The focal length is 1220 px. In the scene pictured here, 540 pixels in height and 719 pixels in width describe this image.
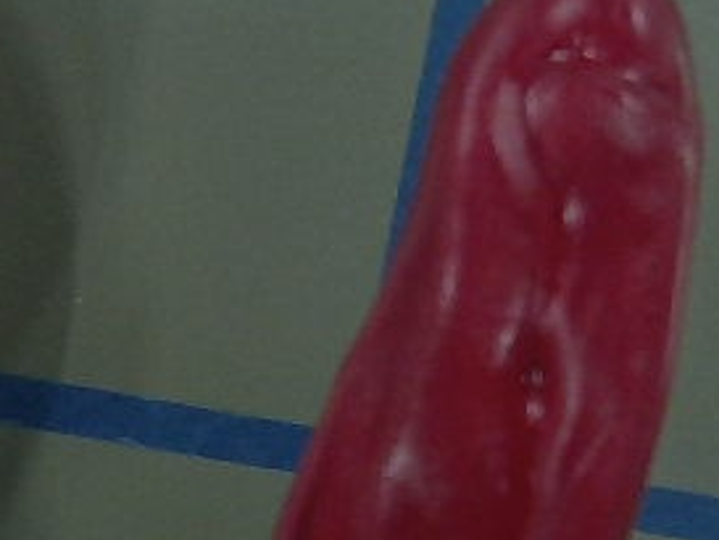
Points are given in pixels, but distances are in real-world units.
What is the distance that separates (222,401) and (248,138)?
0.172ft

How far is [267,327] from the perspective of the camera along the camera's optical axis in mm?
242

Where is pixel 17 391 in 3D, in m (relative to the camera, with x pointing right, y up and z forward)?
(-0.067, -0.024, 0.236)

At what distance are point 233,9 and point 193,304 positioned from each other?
58mm

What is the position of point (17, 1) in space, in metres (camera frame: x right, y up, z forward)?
(-0.066, 0.052, 0.234)

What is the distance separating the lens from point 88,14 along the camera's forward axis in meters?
0.235

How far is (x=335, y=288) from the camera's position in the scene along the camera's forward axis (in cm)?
24.3

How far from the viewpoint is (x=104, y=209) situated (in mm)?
237

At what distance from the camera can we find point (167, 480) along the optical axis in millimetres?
240

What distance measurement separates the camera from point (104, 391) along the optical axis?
238 mm

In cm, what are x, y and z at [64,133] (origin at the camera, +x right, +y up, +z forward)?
(-5.7, 2.7, 23.5)

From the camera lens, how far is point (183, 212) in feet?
0.784

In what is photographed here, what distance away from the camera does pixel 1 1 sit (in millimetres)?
233

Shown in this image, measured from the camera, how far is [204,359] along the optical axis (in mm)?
240
